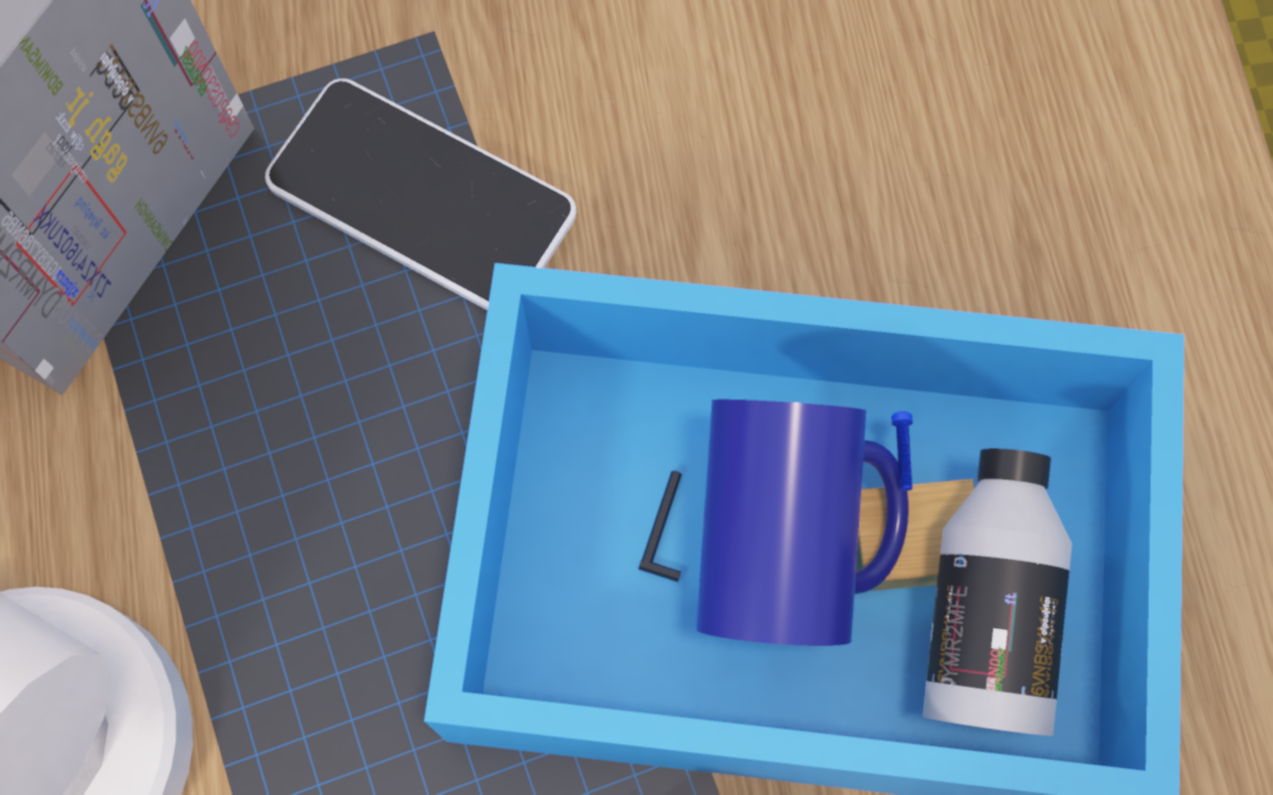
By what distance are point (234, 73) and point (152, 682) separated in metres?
0.317

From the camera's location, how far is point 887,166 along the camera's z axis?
0.807 meters

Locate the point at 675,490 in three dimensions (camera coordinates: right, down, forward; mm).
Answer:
(18, 43, 749)

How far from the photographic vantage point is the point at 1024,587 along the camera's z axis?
661 millimetres

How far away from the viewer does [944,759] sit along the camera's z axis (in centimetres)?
64.2

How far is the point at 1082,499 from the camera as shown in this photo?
29.49 inches

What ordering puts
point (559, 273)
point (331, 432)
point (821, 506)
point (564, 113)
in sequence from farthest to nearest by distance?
point (564, 113) → point (331, 432) → point (559, 273) → point (821, 506)

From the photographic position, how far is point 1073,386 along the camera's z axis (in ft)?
2.414

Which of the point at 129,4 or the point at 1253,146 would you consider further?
the point at 1253,146

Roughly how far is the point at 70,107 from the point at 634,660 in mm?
337

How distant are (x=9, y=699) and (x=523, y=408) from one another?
294mm

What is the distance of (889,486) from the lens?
0.711 m

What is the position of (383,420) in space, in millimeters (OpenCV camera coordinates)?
(-120, 11, 767)

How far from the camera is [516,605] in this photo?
73.6 centimetres

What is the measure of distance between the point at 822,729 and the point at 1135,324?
249 millimetres

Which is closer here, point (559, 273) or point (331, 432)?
point (559, 273)

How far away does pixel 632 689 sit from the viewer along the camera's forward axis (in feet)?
2.374
